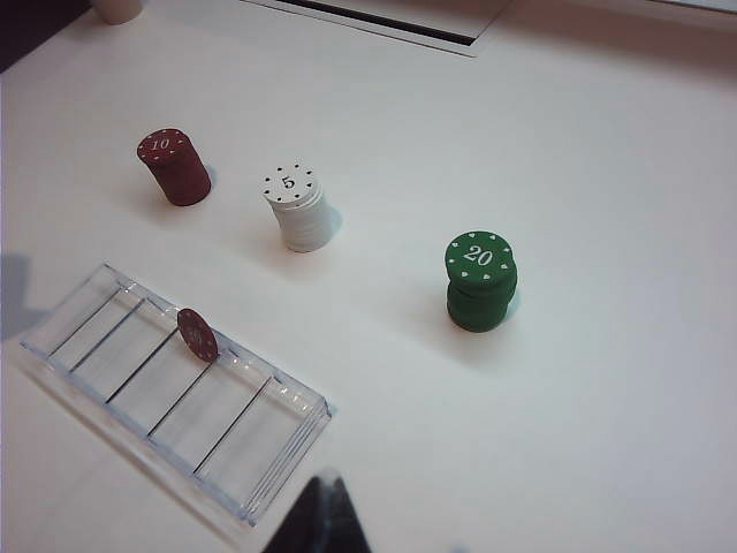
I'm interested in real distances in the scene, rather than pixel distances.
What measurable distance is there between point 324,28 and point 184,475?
0.484m

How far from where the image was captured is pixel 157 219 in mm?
441

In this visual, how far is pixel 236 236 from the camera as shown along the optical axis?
41.6cm

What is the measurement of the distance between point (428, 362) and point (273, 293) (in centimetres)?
12.5

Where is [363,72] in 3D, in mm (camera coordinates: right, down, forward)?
(-12, -203, 525)

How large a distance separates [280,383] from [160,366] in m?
0.087

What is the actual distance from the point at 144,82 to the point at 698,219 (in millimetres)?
544

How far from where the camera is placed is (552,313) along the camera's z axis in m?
0.336

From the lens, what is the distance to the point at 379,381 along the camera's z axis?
12.80 inches

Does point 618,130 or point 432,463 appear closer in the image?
point 432,463

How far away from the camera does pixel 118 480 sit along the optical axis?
1.022 ft

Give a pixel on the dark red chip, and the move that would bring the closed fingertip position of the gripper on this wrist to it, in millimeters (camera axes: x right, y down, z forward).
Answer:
(197, 334), offset (-105, 1, 240)

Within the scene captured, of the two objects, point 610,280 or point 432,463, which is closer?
point 432,463

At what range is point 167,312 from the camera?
380 mm

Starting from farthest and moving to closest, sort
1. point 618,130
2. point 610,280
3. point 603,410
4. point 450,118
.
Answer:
point 450,118
point 618,130
point 610,280
point 603,410

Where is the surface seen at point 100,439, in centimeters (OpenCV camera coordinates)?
(-17.2, 10.3, 32.9)

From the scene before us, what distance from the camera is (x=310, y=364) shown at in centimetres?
33.9

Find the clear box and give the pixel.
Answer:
[68,302]

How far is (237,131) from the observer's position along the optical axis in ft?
1.627
